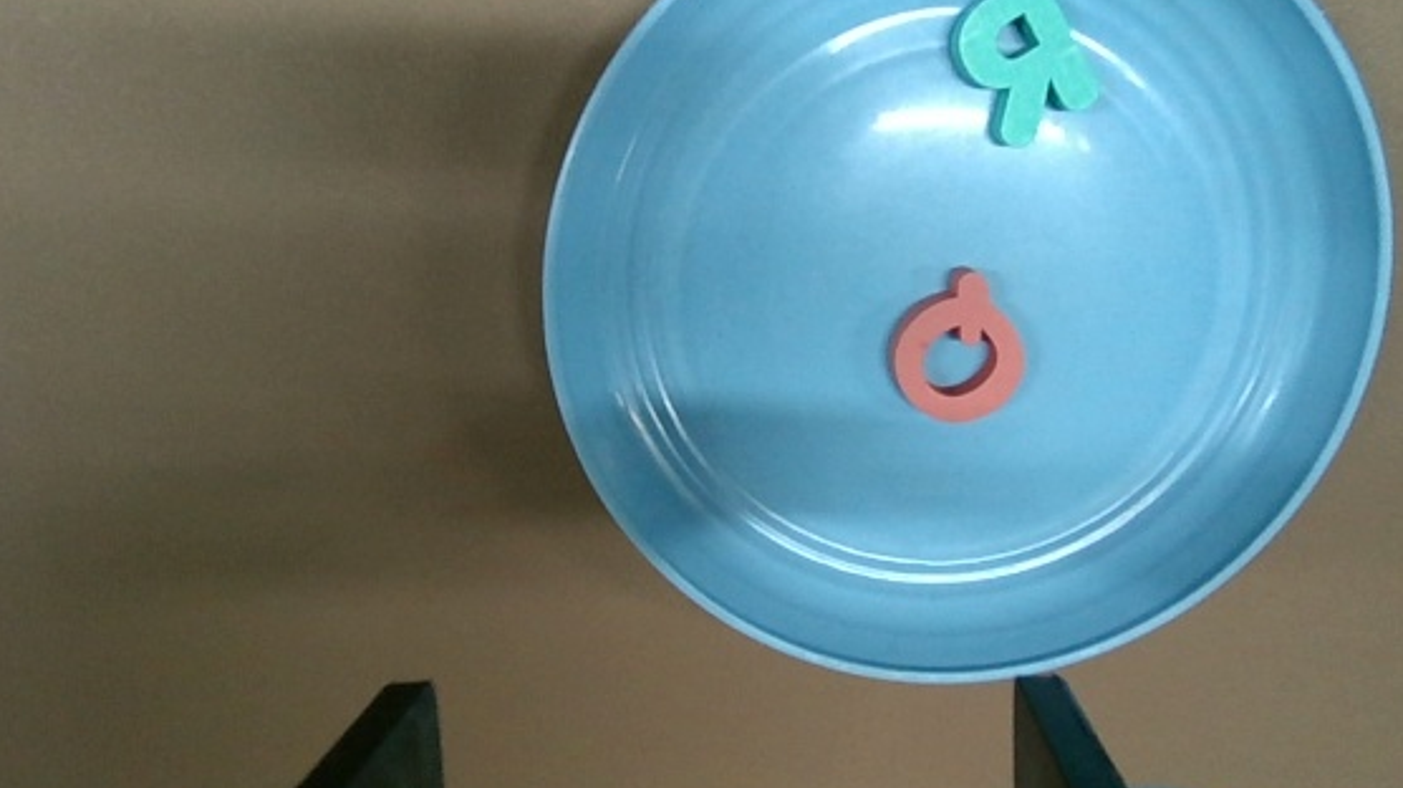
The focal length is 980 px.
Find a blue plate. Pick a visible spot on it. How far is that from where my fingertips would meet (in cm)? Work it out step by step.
Where the fingertips would meet: at (728, 690), depth ≈ 16.4 cm
Blue plate: at (738, 279), depth ≈ 24.0 cm
Forward = object depth - fingertip depth = 24.0 - 16.4 = 7.6 cm
Right of the fingertips ≈ -0.3 cm
Down from the fingertips ≈ -7.3 cm
Total distance = √(forward² + right² + down²) = √(7.6² + (-0.3)² + (-7.3)²) = 10.5 cm
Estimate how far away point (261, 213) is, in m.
0.23
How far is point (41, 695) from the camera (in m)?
0.27
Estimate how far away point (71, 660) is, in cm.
26.5
